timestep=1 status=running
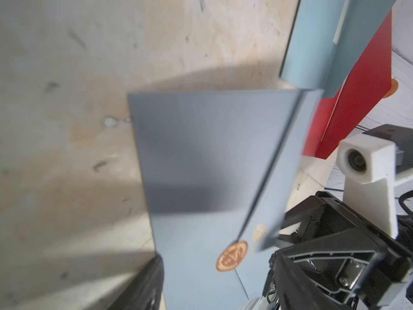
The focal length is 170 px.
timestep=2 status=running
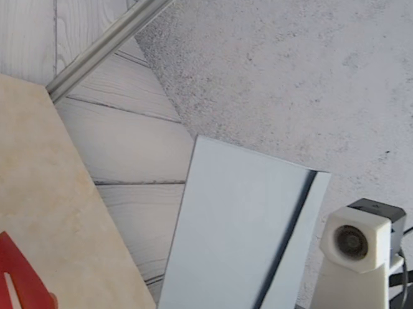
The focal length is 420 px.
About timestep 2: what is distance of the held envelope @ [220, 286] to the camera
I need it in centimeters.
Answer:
17.9
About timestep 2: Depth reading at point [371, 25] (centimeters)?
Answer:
75.2
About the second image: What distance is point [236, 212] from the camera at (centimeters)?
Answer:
17.7
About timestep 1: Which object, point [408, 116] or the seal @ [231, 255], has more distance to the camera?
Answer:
point [408, 116]
